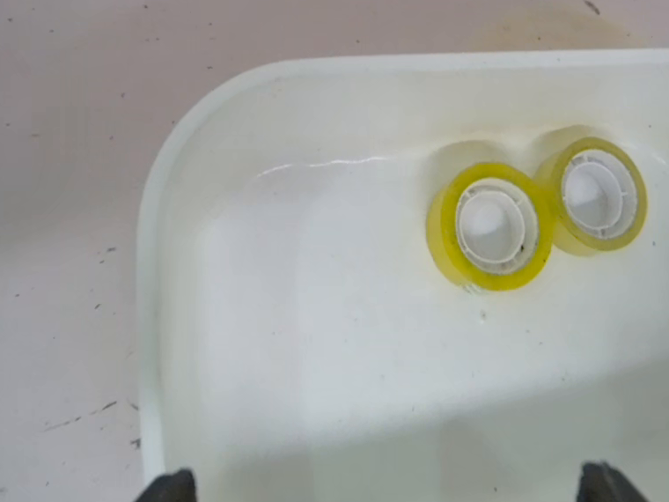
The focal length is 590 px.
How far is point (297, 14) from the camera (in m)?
0.25
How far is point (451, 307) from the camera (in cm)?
24.0
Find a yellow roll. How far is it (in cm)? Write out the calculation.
Pixel: (488, 211)
Edge pixels: (445, 275), (535, 185)
Apparent size = √((535 - 445)² + (275 - 185)²) = 127 px
Real size ≈ 5.2 cm
Depth = focal length · real size / apparent size = 590 · 5.2 / 127 = 24.2 cm
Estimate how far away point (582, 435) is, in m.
0.24
